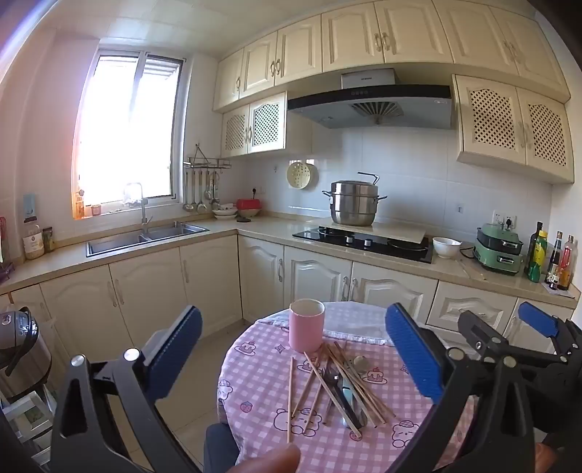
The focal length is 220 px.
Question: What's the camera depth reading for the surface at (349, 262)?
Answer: 102.0 cm

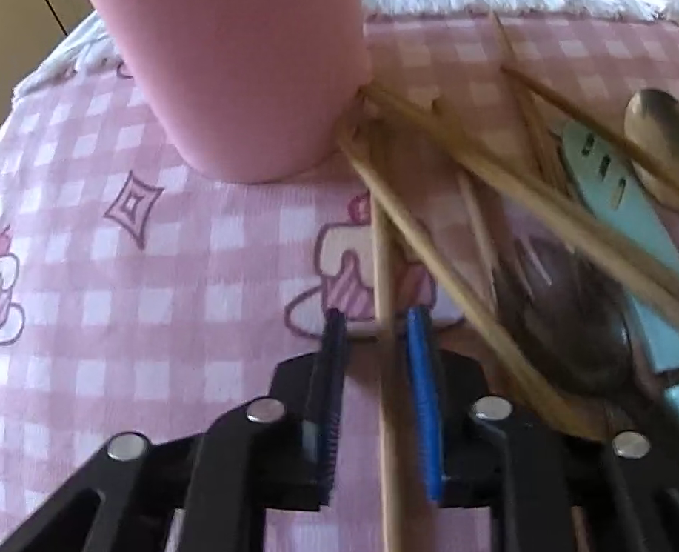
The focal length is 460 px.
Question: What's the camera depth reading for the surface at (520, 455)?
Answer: 6.8 cm

